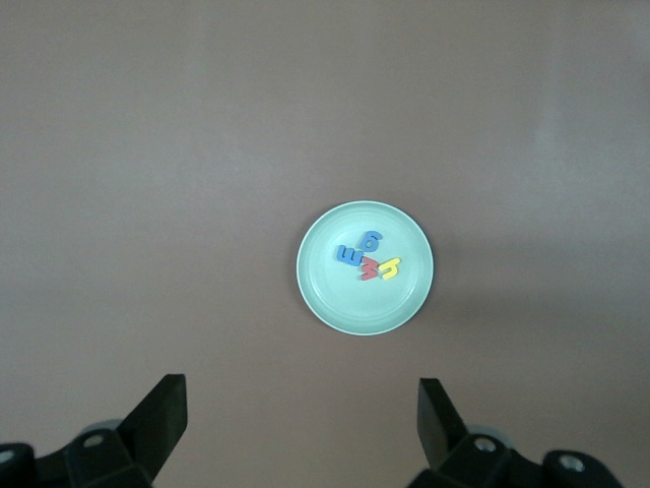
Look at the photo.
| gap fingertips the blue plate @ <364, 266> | 43.8 centimeters. |
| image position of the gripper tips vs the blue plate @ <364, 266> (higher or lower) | Lower. |
